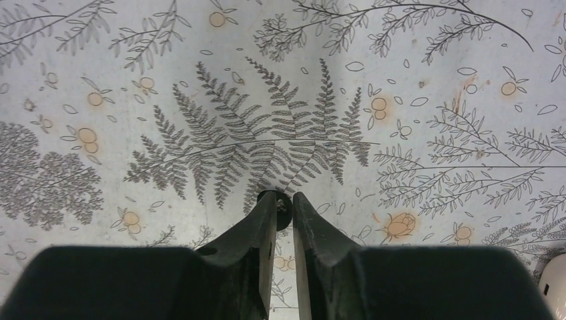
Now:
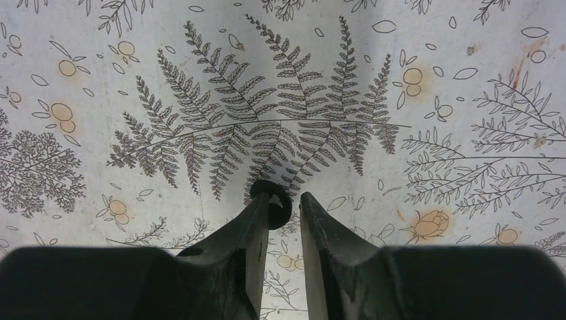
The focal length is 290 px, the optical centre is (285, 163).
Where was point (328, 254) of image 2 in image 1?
on the gripper
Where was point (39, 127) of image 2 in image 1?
[65, 148]
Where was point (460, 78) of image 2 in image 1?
[415, 105]
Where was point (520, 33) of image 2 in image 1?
[456, 72]
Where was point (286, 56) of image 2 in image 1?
[278, 89]
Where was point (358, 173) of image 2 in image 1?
[339, 182]
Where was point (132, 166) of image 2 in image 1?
[146, 181]
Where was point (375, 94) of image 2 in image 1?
[350, 118]
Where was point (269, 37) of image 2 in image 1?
[265, 74]
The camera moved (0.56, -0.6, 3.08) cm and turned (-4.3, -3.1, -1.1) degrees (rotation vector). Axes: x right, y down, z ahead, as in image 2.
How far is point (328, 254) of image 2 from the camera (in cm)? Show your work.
Same point in image 1: it moves with the camera, so can't triangulate
Estimated depth ≈ 7.1 cm
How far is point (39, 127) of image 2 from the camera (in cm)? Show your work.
Same point in image 1: (65, 148)
Lens distortion: small
Without the rotation = (65, 148) rotated by (4.3, 3.1, 1.1) degrees = (88, 123)
Disparity in x = 88 - 39 = 49 px
Pixels from centre = 88 - 285 = -197 px
Depth = (focal length × move right - pixels from centre × move ahead) / disparity = (290 × 0.56 - (-197) × 3.08) / 49 = (162.4 - (-606.76)) / 49 = 769.16 / 49 = 15.7 cm
